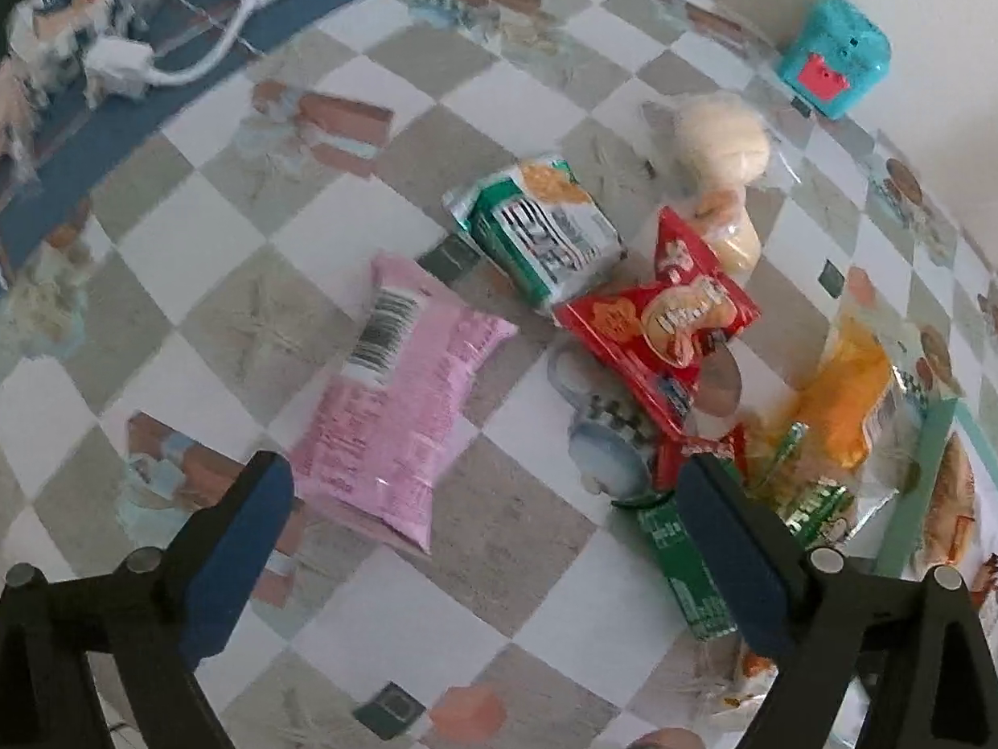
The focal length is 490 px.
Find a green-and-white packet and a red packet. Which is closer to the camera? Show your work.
Green-and-white packet: pixel (540, 235), depth ≈ 21.1 cm
Red packet: pixel (669, 323), depth ≈ 18.8 cm
Comparison: 18.8 < 21.1
Answer: red packet
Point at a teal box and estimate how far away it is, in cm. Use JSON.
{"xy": [838, 54], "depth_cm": 27.6}
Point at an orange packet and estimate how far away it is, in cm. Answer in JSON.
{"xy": [838, 404], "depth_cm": 19.1}
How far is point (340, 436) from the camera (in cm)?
16.1
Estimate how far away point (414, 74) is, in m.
0.27
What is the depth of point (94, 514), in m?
0.16
